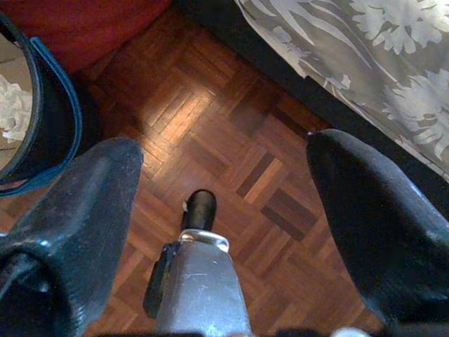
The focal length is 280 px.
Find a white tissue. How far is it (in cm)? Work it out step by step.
Position in the image: (16, 101)
Endpoints: (16, 83), (16, 140)
Apparent span = 140 - 83 = 57 px
Actual span ≈ 9.3 cm
Depth = focal length * actual span / apparent span = 280 * 9.3 / 57 = 45.7 cm
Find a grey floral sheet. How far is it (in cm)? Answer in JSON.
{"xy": [377, 53], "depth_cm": 30.0}
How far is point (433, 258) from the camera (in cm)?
5.5
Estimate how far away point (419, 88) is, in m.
0.308
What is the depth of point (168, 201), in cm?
64.8
